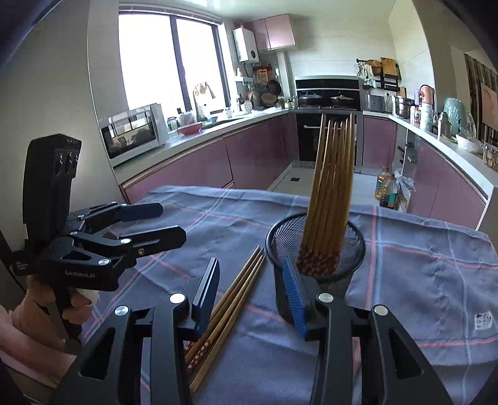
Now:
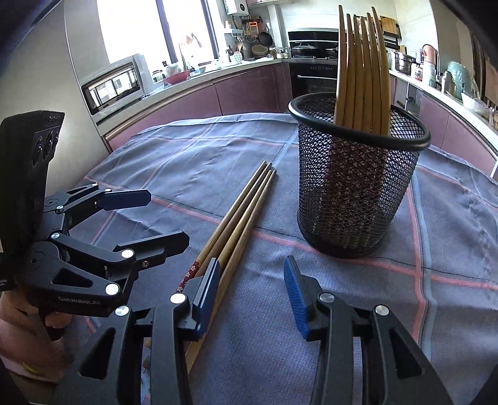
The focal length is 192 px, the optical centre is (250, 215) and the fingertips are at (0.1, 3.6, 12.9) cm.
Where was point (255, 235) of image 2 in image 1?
[245, 308]
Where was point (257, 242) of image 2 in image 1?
[246, 313]
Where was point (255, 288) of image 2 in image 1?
[243, 342]
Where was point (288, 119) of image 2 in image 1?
[283, 200]
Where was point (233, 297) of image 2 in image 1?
[227, 347]
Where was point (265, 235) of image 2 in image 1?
[252, 308]
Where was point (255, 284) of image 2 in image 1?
[243, 340]
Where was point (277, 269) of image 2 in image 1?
[258, 331]
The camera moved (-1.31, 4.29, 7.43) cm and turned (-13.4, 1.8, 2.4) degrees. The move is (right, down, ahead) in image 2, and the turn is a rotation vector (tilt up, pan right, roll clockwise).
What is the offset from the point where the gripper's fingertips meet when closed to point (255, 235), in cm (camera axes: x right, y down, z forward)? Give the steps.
Match in image 1: (245, 308)
Lens distortion: too large to triangulate
Estimated depth ≈ 15.7 cm
Right of the camera = (x − centre x) × depth ÷ focal length = (255 − 250) × 15.7 ÷ 192 = 0.4 cm
Down from the camera = (y − centre y) × depth ÷ focal length = (235 − 215) × 15.7 ÷ 192 = 1.6 cm
Offset = (right, down, depth) − fingertips = (0.4, 1.6, 15.7) − (0.1, 3.6, 12.9) = (0.3, -2.0, 2.8) cm
Would closing now pinch that exact spot? no
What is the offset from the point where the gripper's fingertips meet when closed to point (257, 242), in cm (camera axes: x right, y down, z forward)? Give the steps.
Match in image 1: (246, 313)
Lens distortion: too large to triangulate
Estimated depth ≈ 15.2 cm
Right of the camera = (x − centre x) × depth ÷ focal length = (257 − 250) × 15.2 ÷ 192 = 0.6 cm
Down from the camera = (y − centre y) × depth ÷ focal length = (242 − 215) × 15.2 ÷ 192 = 2.1 cm
Offset = (right, down, depth) − fingertips = (0.6, 2.1, 15.2) − (0.1, 3.6, 12.9) = (0.5, -1.5, 2.3) cm
Would closing now pinch that exact spot? no
